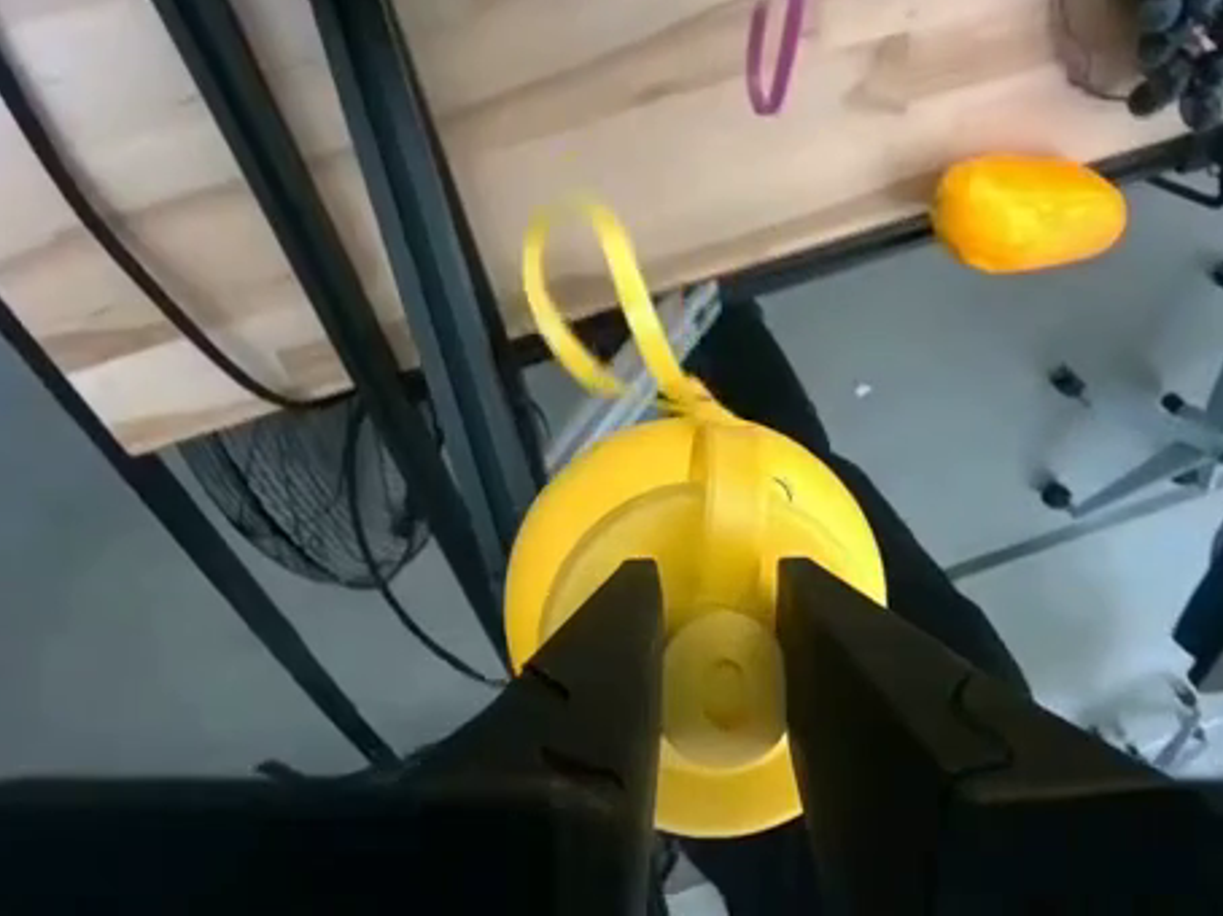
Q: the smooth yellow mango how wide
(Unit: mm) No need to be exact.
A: 54
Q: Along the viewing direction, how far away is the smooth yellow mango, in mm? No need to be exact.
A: 416
